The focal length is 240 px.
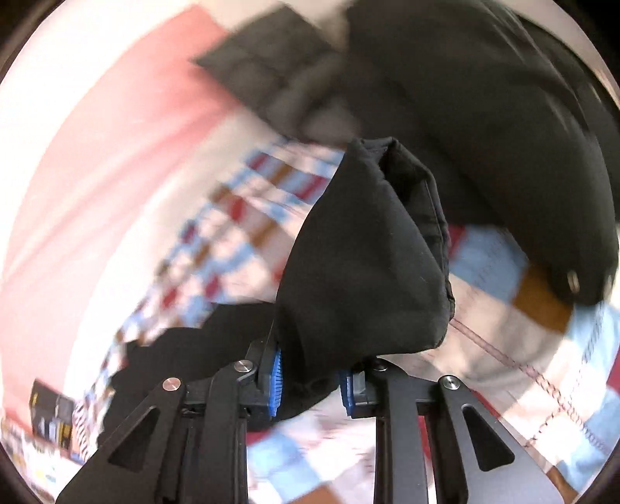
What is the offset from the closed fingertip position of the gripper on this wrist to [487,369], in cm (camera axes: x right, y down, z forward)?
(15.1, 5.6, 1.5)

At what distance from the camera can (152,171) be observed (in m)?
0.551

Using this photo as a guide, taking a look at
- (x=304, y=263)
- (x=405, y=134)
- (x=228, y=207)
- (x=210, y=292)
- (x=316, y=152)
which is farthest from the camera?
(x=228, y=207)

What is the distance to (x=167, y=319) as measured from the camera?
512 mm

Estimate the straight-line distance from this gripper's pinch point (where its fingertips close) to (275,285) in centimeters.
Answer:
24.3

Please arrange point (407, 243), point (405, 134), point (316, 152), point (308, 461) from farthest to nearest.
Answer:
point (316, 152) > point (405, 134) > point (308, 461) > point (407, 243)

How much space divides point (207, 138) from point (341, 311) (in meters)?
0.713

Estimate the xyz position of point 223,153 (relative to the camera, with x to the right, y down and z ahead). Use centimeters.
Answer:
(-26.0, -32.8, 64.4)

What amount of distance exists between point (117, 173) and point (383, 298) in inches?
29.86

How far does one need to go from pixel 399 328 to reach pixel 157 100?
775mm

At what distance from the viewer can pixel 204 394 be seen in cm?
6.3

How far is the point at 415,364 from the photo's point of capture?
7.44 inches

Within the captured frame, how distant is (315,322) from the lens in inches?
3.42

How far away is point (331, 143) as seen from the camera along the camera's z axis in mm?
512

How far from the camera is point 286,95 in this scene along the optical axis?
0.551 meters

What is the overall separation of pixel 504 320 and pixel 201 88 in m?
0.830

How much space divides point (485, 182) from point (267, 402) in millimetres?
247

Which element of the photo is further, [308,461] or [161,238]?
[161,238]

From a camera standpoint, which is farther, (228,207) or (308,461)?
(228,207)

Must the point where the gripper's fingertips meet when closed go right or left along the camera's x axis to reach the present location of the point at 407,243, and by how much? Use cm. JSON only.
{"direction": "right", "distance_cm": 3.2}

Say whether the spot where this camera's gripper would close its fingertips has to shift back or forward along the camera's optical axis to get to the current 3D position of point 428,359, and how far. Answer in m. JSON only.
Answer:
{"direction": "forward", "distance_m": 0.056}

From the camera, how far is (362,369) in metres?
0.080

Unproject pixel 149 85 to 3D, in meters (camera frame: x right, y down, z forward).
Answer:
(-0.457, -0.506, 0.426)

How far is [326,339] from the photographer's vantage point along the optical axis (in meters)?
0.084

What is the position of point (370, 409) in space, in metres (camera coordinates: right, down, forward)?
(0.020, 0.048, 0.065)

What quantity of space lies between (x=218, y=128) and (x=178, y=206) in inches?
10.45

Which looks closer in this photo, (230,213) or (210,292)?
(210,292)
